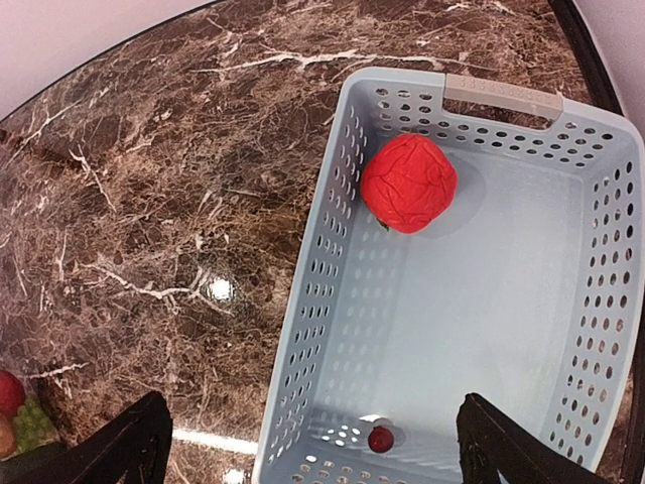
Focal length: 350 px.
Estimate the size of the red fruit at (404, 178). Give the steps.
Physical span: about 5.7 cm
Edge pixels: (380, 151), (436, 215)
Apparent span = sqrt((436 - 380)^2 + (215 - 151)^2) = 85 px
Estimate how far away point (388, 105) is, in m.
0.229
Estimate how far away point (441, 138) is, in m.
0.250
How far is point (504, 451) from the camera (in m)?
0.065
